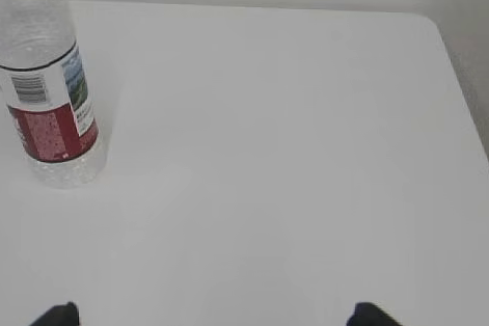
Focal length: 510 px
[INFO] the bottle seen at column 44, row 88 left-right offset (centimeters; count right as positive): -11.1
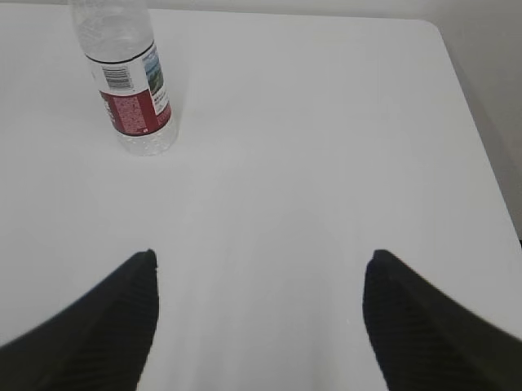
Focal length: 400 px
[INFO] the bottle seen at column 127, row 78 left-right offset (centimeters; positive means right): -11.2
